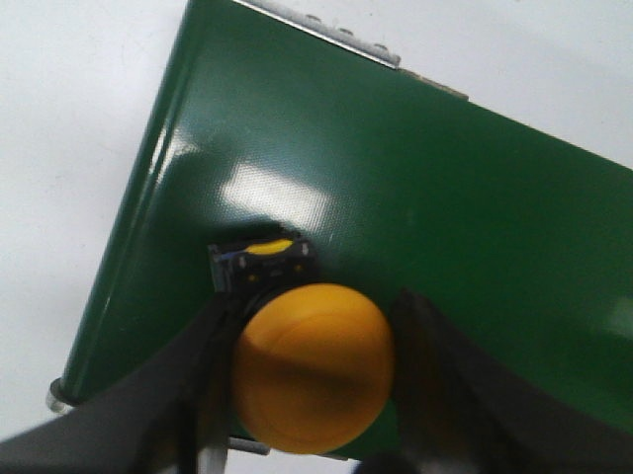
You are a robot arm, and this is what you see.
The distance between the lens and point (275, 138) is 18.0cm.
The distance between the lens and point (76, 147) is 22.7cm.
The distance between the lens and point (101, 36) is 22.6cm.
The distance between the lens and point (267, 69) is 17.7cm.
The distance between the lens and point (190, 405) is 6.7cm.
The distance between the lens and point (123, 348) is 17.1cm.
